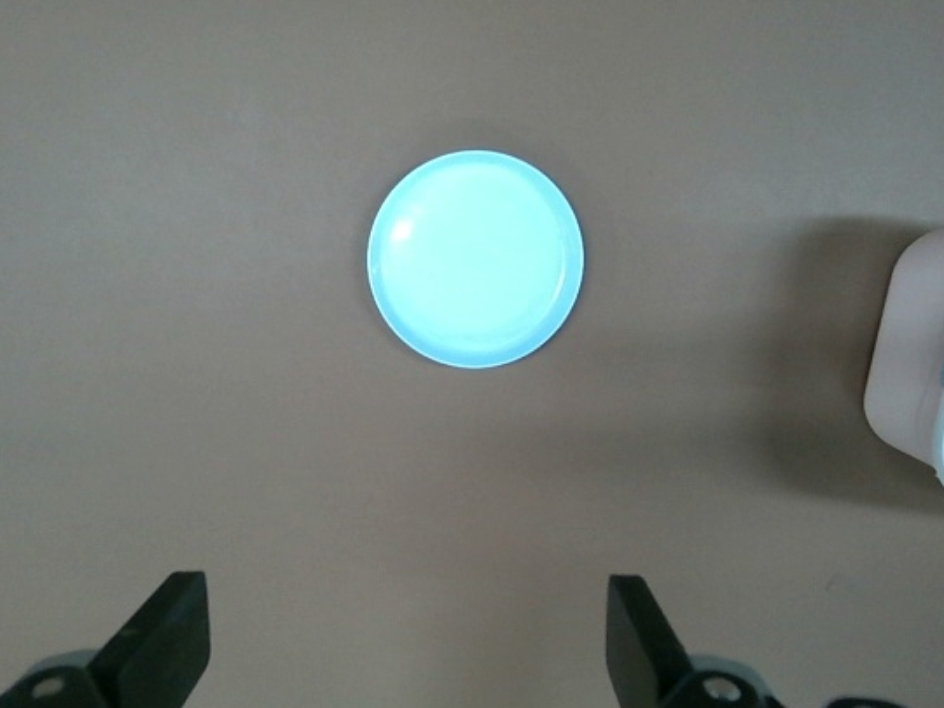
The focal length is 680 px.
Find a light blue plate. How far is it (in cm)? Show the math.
Location: (476, 245)
Endpoints: (398, 335), (551, 182)
Size in the image = √((551 − 398)² + (335 − 182)²) = 216 px
Physical size ≈ 18.6 cm
Distance = focal length × physical size ÷ size in the image = 680 × 18.6 ÷ 216 = 58.6 cm
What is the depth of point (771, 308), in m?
0.61
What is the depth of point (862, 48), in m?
0.58
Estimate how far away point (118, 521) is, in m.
0.63
